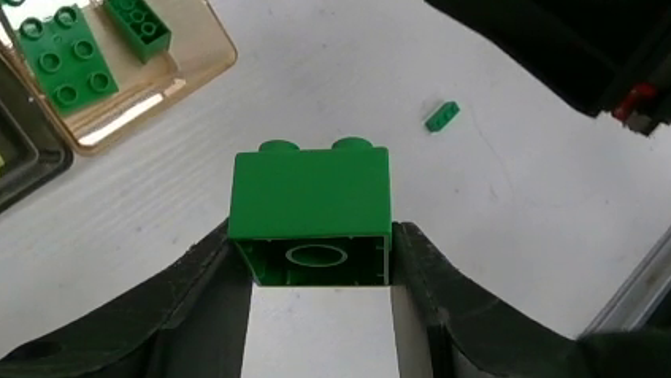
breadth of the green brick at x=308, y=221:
3.3 cm
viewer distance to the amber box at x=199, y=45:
29.3 cm
